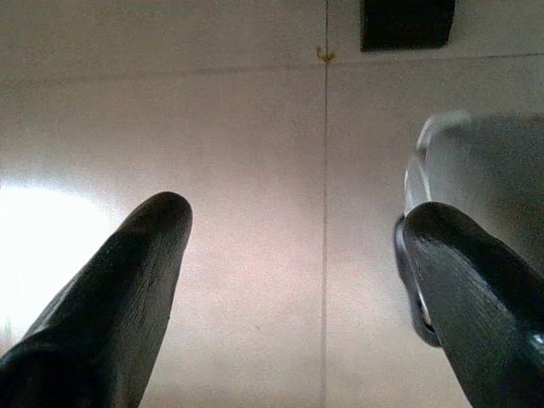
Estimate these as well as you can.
I'm trying to figure out if the surface at (459, 262) or the surface at (428, 214) is closer to the camera. Which? Answer in a sentence.
Answer: It looks like the surface at (459, 262) is nearer.
The surface at (187, 183) or the surface at (131, 257): which one is nearer the camera? Answer in a sentence.
Answer: Pretty sure it's the surface at (131, 257).
Taking 90 cm as the threshold, is the surface at (339, 325) beyond it from the camera?
Answer: No
Work out how far the surface at (480, 376) is from the surface at (330, 246). Report lengths in centimetres. No need to be exact. Tell me briefly.
Answer: Close to 50 cm.
